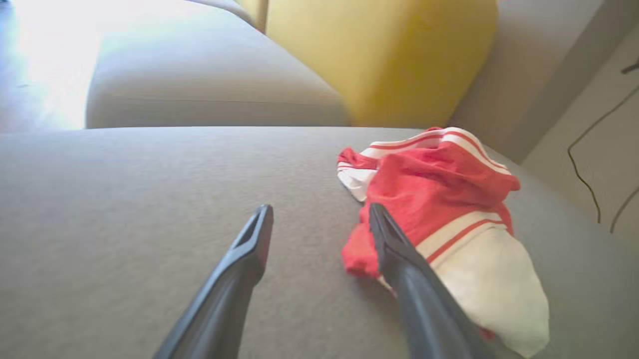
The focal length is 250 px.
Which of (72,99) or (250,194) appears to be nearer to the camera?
(250,194)

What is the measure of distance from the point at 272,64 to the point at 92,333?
0.697 metres

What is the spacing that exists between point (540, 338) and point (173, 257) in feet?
0.854

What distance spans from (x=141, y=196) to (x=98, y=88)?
0.373 m

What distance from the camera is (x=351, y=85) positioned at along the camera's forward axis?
655 mm

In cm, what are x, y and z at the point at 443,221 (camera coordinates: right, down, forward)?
(9.4, 3.8, 18.2)

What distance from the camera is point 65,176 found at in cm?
20.5

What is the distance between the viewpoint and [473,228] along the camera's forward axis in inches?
6.86

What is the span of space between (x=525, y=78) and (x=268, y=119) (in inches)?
23.33

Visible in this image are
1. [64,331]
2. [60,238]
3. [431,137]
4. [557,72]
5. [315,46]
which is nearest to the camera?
[64,331]

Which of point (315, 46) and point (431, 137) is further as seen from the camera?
point (315, 46)

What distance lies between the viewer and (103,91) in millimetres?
415

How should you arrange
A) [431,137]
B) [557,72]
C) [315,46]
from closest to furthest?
[431,137], [557,72], [315,46]

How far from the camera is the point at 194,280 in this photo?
0.161m

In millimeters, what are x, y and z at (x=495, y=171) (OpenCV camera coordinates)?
(145, 0, 195)

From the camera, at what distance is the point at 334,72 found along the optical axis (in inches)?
28.22

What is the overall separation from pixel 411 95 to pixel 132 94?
591 millimetres

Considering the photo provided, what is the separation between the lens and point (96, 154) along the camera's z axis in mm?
237

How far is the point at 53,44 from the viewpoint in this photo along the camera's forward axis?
128.1 centimetres

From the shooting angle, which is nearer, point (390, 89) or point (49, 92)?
point (390, 89)

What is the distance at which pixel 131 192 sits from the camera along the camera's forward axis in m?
0.206

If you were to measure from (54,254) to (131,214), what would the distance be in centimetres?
5.1

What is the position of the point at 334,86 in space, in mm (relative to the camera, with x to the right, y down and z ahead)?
(48, -254, 723)
